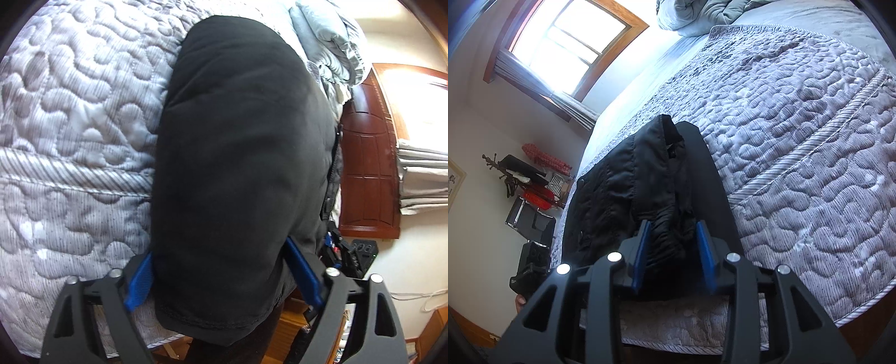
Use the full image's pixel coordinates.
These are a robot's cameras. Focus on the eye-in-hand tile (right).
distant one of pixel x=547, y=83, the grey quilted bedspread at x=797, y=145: Pixel x=547, y=83.
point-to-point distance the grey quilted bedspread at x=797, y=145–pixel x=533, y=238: 81 in.
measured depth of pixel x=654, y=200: 5 in.
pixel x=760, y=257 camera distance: 5 in.
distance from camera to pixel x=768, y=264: 5 in.
